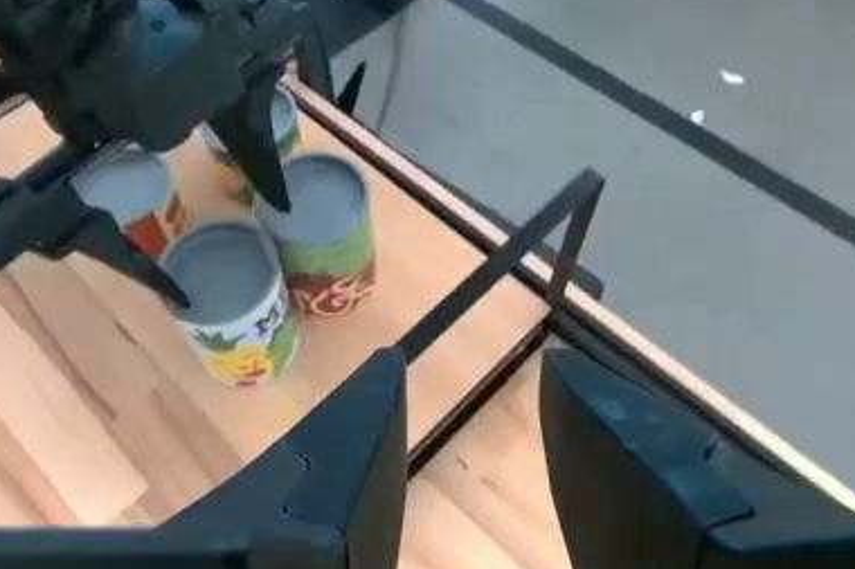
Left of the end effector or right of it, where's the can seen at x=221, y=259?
Left.

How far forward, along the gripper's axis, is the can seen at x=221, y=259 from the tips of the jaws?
26.9 centimeters.

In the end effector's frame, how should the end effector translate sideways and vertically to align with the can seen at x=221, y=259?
11.2 centimeters to the left; 8.6 centimeters down.

